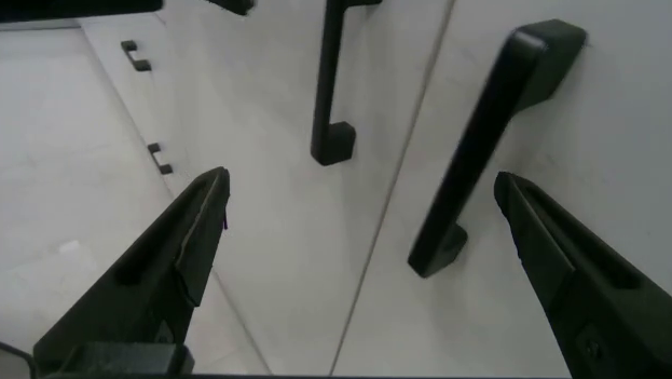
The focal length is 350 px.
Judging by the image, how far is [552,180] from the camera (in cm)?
12.6

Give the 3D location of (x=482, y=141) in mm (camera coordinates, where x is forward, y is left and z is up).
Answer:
(119, -49, 16)

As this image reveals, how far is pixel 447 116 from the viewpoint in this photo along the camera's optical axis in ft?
0.501

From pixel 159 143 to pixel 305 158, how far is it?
2.075 ft

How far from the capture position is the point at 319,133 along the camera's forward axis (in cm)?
19.2

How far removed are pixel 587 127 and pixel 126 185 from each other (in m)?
1.091

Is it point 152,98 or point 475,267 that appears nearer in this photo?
point 475,267

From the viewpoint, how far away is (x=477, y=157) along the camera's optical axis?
0.123 m

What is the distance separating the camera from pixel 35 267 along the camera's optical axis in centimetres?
78.1

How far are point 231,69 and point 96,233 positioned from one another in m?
0.760

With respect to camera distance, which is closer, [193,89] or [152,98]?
[193,89]

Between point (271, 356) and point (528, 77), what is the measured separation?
0.558 meters

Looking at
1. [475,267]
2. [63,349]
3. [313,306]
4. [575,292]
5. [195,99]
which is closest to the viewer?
[63,349]

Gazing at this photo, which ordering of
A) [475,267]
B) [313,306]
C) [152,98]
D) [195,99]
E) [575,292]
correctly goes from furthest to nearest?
[152,98] > [195,99] > [313,306] > [475,267] > [575,292]

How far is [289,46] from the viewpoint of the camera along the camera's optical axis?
0.230 metres

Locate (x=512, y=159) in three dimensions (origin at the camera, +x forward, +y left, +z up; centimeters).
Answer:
(13.6, -6.8, 1.2)

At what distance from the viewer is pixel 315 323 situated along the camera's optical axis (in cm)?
34.8

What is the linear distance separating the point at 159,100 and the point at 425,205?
1.938 feet

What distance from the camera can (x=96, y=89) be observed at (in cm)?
129.6

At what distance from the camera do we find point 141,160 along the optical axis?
1.053 metres

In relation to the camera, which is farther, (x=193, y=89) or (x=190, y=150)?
(x=190, y=150)

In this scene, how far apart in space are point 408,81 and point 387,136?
0.032 m

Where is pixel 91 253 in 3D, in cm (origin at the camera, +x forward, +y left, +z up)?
(82.1, 56.9, -14.8)
